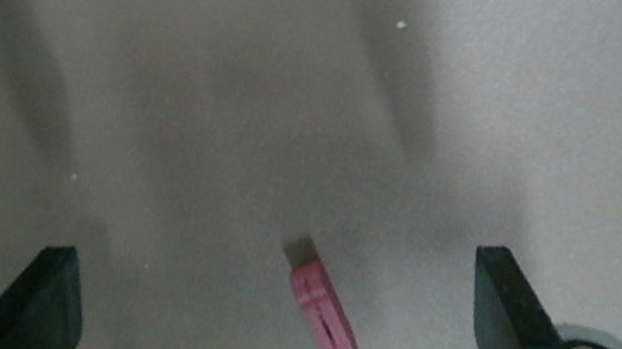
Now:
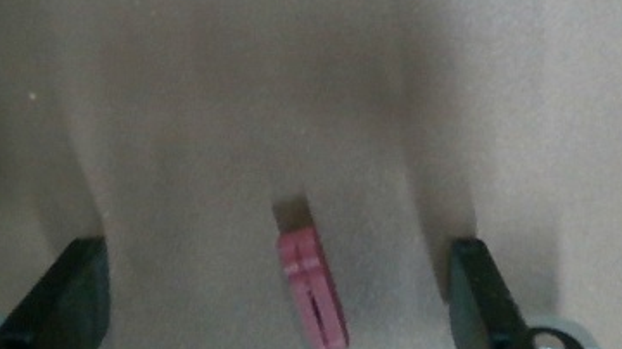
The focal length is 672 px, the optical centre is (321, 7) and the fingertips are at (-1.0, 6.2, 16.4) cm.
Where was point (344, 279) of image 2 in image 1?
[350, 296]
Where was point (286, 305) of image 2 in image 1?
[302, 327]
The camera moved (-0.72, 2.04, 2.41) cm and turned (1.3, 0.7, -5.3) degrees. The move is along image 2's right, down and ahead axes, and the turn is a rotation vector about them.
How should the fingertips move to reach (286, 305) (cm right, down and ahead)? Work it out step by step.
In image 1: (302, 327)
Lens distortion: small
With the camera's turn undone = (302, 327) rotated by (-1.3, -0.7, 5.3) degrees = (263, 343)
Disparity in y = 343 - 305 = 38 px
Pixels from centre = 343 - 7 = 336 px
Depth = (focal length · move down - pixels from centre · move ahead) / disparity = (672 · 2.04 - 336 · 2.41) / 38 = (1370.88 - 809.76) / 38 = 561.12 / 38 = 14.8 cm
Right of the camera = (x - centre x) · depth / focal length = (286 - 321) · 14.8 / 672 = -0.8 cm
Down from the camera = (y - centre y) · depth / focal length = (305 - 7) · 14.8 / 672 = 6.6 cm
From the fingertips = (right, down, depth) - fingertips = (-0.8, 6.6, 14.8) - (-1.0, 6.2, 16.4) = (0.2, 0.4, -1.6) cm
Between the fingers? yes
